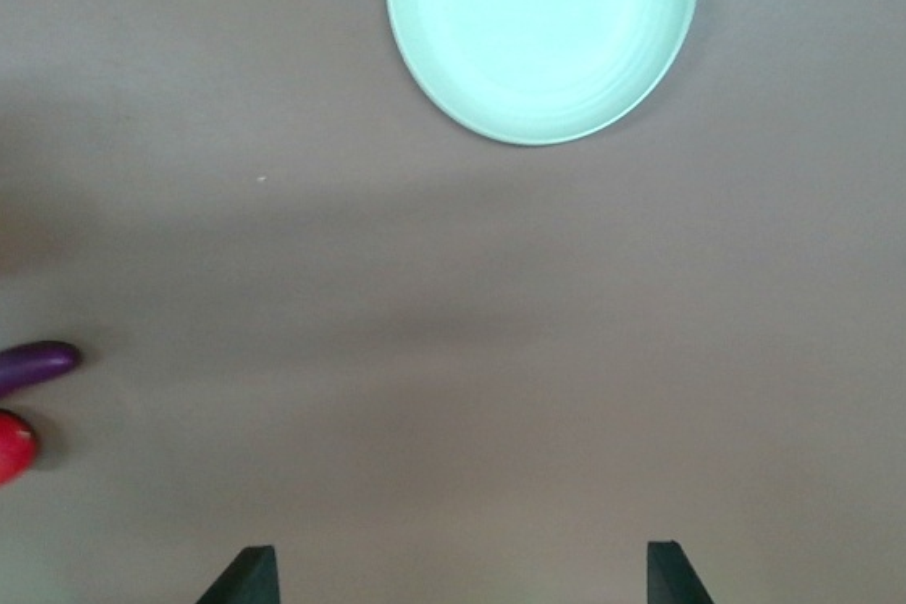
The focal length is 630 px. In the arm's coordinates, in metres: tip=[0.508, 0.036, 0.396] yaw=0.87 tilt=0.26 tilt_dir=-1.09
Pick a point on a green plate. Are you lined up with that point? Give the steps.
Green plate: at (541, 31)
Where the gripper would land: (531, 234)
Error right in the image ≈ 0.007 m
Error up in the image ≈ 0.159 m
Image right, in the arm's axes = (cos(yaw), sin(yaw)) = (cos(0.87), sin(0.87)) = (0.645, 0.764)
Image up, in the arm's axes = (-sin(yaw), cos(yaw)) = (-0.764, 0.645)
Move = error right × image right + error up × image up = 0.007 × (0.645, 0.764) + 0.159 × (-0.764, 0.645) = (-0.117, 0.108) m
New position = tip + move = (0.508, 0.036) + (-0.117, 0.108) = (0.391, 0.144) m
Length of the move = √((-0.117)² + 0.108²) = 0.159 m
Lined up (within 0.02 m)? 0.159 ≥ 0.02, so no
